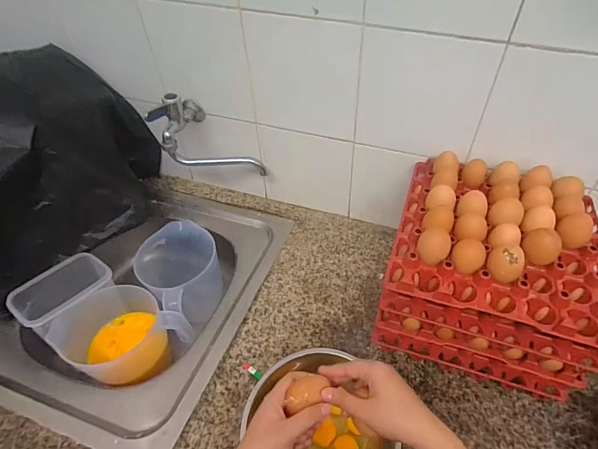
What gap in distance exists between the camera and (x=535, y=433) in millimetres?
496

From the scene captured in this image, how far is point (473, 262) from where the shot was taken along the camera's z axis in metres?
0.462

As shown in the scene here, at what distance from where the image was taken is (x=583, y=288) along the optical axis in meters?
0.455

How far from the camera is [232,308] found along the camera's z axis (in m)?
0.682

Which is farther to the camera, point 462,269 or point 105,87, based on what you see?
point 105,87

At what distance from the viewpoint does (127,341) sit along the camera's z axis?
0.708 m

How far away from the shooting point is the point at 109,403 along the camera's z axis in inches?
23.06

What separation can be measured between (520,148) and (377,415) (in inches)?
18.53

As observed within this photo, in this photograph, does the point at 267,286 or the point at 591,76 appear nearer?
the point at 591,76

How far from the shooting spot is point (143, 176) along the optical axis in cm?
90.9

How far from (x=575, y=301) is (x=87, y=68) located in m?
0.988

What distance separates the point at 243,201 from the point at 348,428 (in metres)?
0.544

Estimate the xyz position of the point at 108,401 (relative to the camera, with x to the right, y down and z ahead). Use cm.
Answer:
(-29.6, 27.7, 59.0)

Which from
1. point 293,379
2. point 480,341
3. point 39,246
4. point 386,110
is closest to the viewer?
point 293,379

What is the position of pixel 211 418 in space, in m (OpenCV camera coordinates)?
(-0.127, 0.286, 0.543)

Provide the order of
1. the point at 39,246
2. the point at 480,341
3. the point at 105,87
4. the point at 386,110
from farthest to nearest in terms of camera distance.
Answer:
the point at 105,87 → the point at 39,246 → the point at 386,110 → the point at 480,341

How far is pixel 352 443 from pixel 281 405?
0.161m

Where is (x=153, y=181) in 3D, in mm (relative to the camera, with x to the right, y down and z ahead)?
(-360, -107, 937)

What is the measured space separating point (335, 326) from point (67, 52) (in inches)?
30.07

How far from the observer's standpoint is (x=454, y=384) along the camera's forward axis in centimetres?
55.3

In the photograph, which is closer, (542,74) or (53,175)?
(542,74)

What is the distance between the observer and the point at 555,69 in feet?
1.566

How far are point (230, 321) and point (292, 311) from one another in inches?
4.37
